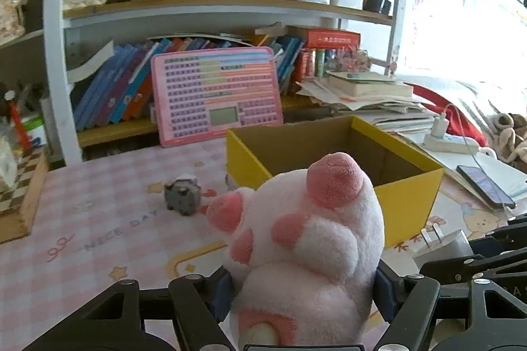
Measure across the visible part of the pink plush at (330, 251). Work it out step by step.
Actual span ≈ 6.2 cm
Edge pixels: (232, 276), (384, 239)
Span in pixels = √((384 - 232)² + (276 - 239)²) = 156 px
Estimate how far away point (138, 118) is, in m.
0.667
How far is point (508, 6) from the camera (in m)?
1.679
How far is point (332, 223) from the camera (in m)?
0.108
